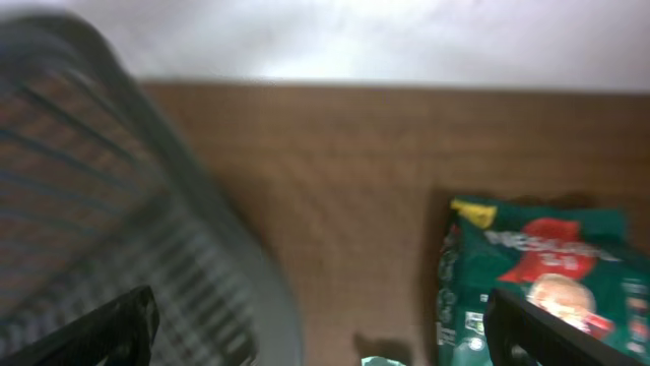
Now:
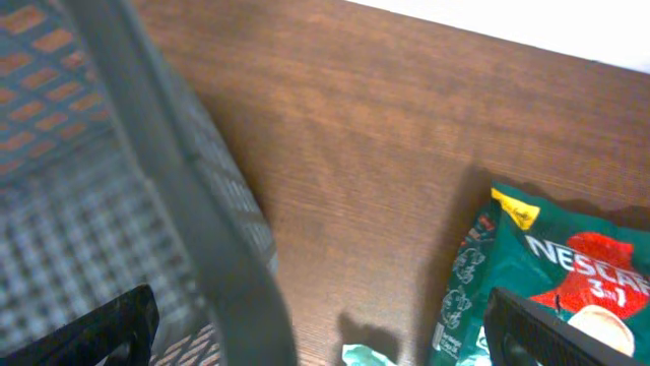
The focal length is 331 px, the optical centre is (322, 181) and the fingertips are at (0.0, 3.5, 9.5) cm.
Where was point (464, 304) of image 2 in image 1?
[451, 298]
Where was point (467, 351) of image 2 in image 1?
[461, 335]
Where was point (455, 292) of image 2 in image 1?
[443, 291]
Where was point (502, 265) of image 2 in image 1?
[470, 258]
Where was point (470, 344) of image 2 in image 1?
[461, 329]
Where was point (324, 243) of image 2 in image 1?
[326, 276]
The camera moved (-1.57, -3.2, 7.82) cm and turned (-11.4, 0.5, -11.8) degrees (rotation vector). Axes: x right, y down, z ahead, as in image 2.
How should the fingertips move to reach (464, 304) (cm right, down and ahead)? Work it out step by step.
Match in image 1: (451, 298)
Lens distortion: small
With the camera's turn undone = (451, 298) rotated by (11.4, -0.5, 11.8) degrees = (422, 250)
Disparity in y = 250 - 304 = -54 px
Pixels from centre = 250 - 181 = 69 px
Depth = (focal length * move down - pixels from centre * move ahead) / disparity = (331 * (-3.2) - 69 * 7.82) / (-54) = (-1059.2 - 539.58) / (-54) = -1598.78 / (-54) = 29.6 cm
Right of the camera ~ 12.9 cm
Down from the camera ~ 11.1 cm
Offset = (right, down, depth) - fingertips = (12.9, 11.1, 29.6) - (0.0, 3.5, 9.5) = (12.9, 7.6, 20.1) cm
Between the fingers? no
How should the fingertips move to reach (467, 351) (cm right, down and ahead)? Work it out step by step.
Match in image 1: (461, 335)
Lens distortion: small
With the camera's turn undone = (461, 335) rotated by (11.4, -0.5, 11.8) degrees = (422, 283)
Disparity in y = 283 - 351 = -68 px
Pixels from centre = 283 - 181 = 102 px
Depth = (focal length * move down - pixels from centre * move ahead) / disparity = (331 * (-3.2) - 102 * 7.82) / (-68) = (-1059.2 - 797.64) / (-68) = -1856.84 / (-68) = 27.3 cm
Right of the camera ~ 12.2 cm
Down from the camera ~ 14.1 cm
Offset = (right, down, depth) - fingertips = (12.2, 14.1, 27.3) - (0.0, 3.5, 9.5) = (12.2, 10.6, 17.8) cm
Between the fingers? no
